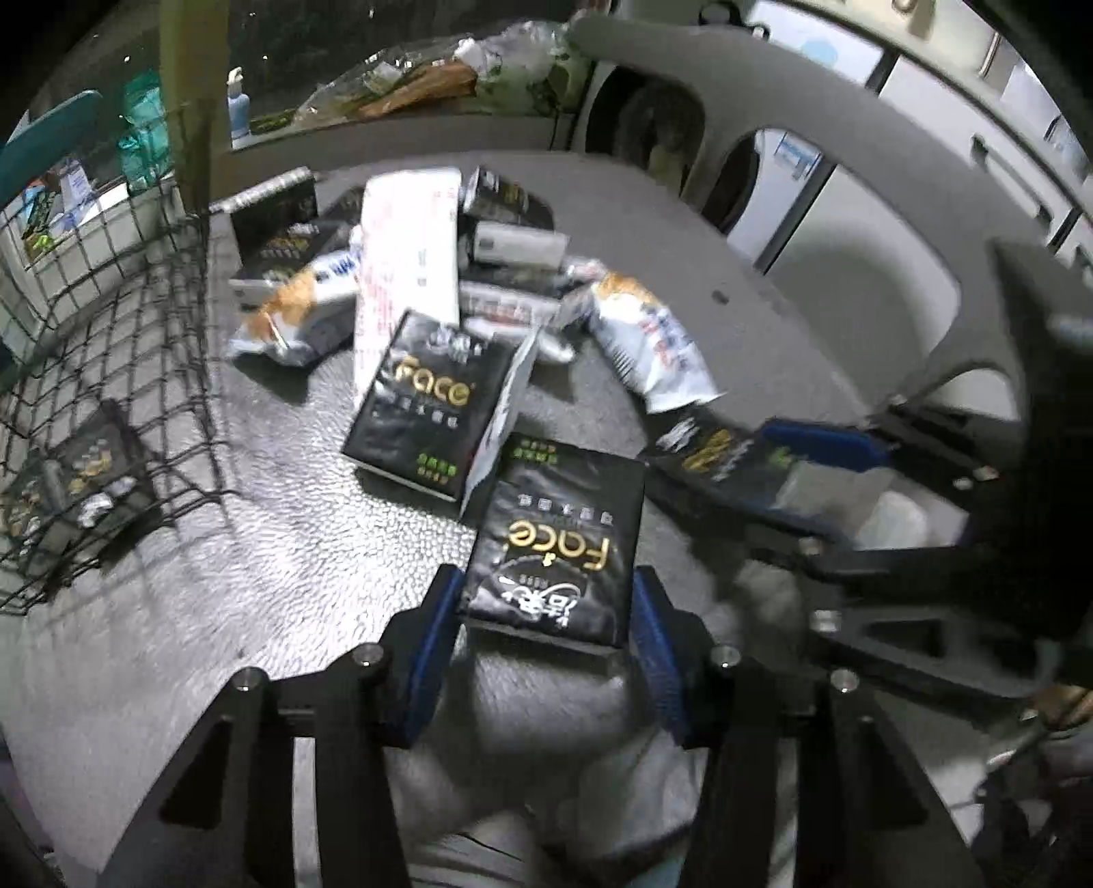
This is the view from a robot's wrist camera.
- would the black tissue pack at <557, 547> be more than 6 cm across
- No.
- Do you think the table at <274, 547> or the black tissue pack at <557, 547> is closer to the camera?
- The black tissue pack.
